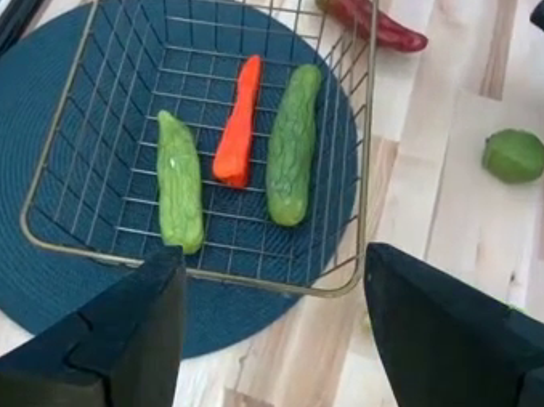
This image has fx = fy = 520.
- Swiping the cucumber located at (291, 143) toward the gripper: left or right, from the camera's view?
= left
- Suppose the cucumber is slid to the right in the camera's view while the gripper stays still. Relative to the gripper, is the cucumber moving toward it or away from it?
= away from it
